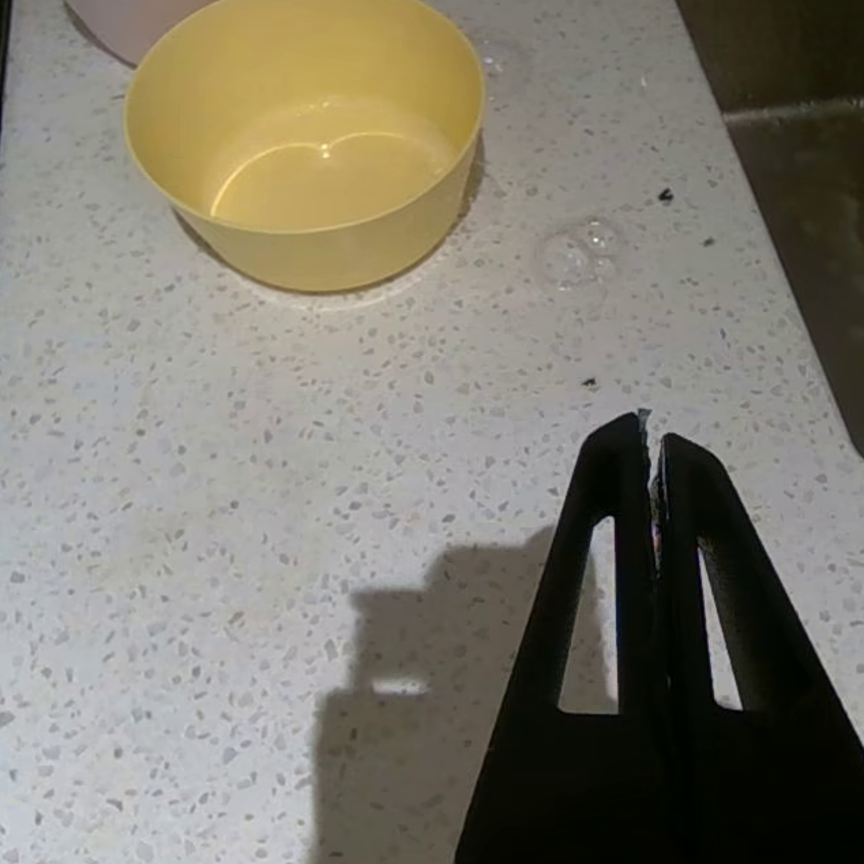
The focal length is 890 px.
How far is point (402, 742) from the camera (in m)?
0.255
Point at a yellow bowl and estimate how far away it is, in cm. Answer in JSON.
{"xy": [303, 102], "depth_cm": 36.5}
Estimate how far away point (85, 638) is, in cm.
26.5
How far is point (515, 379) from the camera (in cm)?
31.1
